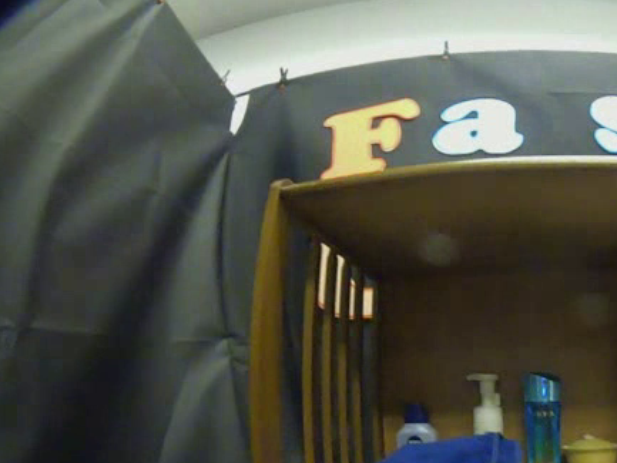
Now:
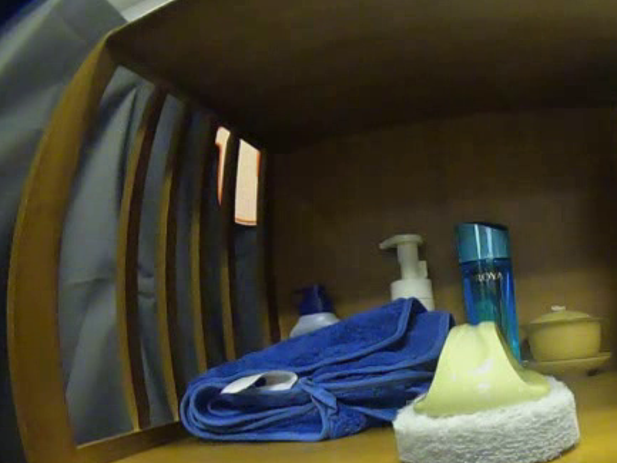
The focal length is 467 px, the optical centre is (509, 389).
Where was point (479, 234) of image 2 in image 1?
[540, 383]
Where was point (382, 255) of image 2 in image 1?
[467, 384]
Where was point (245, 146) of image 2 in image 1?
[367, 278]
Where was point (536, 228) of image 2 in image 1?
[579, 372]
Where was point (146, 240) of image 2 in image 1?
[316, 370]
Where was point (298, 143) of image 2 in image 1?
[404, 278]
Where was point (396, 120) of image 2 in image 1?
[483, 273]
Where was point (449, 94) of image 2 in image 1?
[526, 262]
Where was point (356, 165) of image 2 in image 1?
[450, 307]
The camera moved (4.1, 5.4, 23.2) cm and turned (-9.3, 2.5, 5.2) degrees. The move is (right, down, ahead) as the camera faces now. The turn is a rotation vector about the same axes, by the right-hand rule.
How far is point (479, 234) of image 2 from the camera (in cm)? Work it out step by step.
In image 1: (540, 383)
Lens distortion: too large to triangulate
Depth ≈ 45.1 cm
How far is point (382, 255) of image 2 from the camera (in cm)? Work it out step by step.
In image 1: (467, 384)
Lens distortion: too large to triangulate
Depth ≈ 52.6 cm
